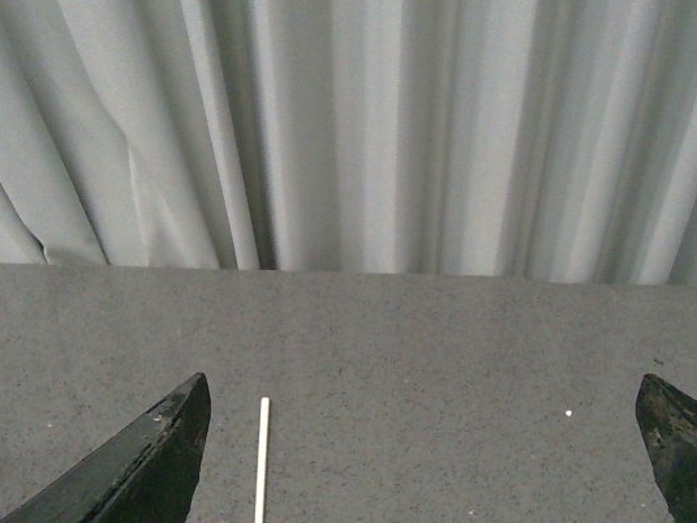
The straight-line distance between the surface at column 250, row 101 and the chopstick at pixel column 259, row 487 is 42.8 cm.
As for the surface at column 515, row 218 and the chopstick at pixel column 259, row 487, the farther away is the surface at column 515, row 218.
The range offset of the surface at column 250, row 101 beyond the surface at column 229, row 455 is 18.4 cm.
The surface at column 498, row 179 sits 61.9 cm from the camera.
